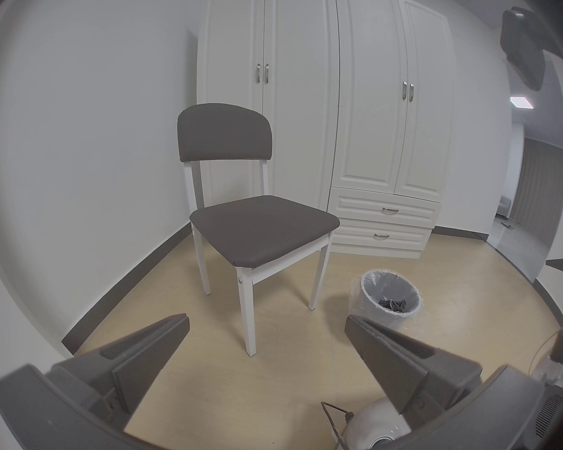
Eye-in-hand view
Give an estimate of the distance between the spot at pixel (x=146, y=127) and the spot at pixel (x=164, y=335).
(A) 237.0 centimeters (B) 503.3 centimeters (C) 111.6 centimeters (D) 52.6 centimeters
C
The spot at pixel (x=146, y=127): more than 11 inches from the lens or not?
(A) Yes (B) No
A
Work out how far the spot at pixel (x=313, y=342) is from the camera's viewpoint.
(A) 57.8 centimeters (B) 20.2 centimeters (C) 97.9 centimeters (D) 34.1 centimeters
A
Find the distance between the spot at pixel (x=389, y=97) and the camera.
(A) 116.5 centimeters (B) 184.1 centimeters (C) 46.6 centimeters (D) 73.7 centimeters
D
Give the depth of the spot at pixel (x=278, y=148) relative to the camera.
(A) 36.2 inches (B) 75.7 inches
A
